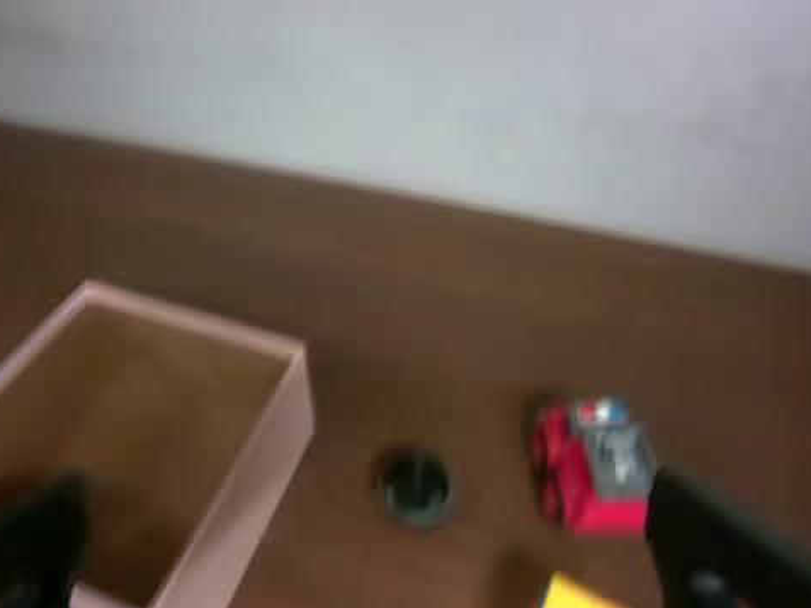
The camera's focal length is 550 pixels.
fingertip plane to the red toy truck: 8.1 inches
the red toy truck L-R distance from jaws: right 5.9 inches
